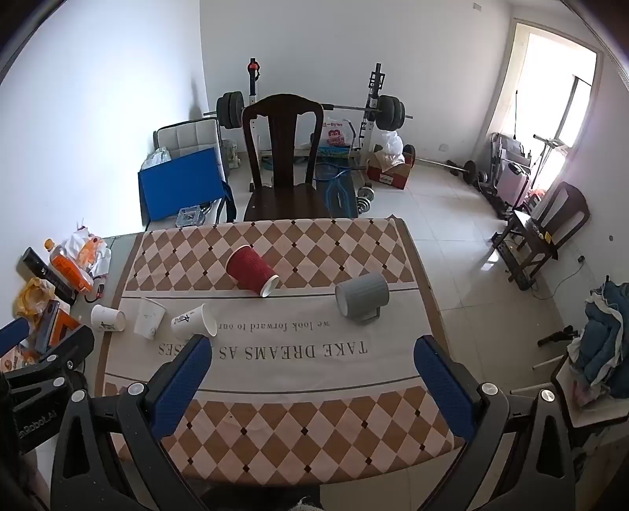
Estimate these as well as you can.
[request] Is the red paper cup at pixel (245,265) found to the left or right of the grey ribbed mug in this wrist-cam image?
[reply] left
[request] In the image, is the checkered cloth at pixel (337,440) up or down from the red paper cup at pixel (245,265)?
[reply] down
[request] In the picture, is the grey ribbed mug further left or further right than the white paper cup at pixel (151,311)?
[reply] right
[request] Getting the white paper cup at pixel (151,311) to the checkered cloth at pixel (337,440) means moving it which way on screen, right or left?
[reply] right
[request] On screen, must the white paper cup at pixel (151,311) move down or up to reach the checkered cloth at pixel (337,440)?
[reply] down
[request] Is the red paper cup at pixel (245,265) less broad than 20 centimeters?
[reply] yes
